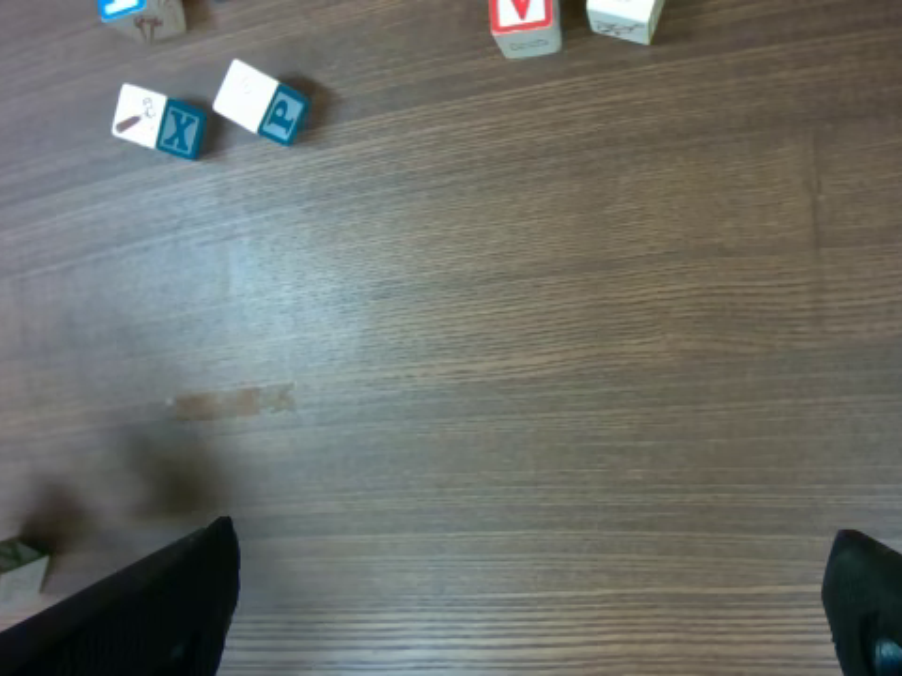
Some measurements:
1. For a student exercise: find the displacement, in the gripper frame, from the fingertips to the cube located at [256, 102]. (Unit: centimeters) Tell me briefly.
Estimate: 14.6 cm left, 5.1 cm up and 26.7 cm forward.
